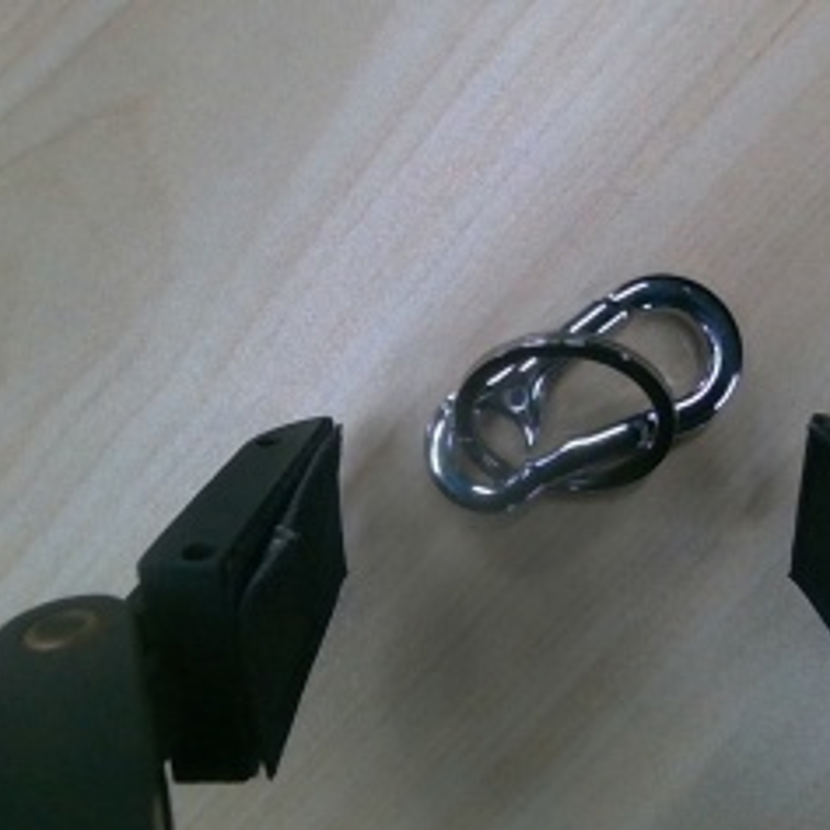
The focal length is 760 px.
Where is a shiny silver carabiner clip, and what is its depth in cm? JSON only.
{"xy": [604, 460], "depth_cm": 11.1}
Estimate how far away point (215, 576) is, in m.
0.065
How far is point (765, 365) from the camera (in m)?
0.116
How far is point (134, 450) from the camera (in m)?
0.115
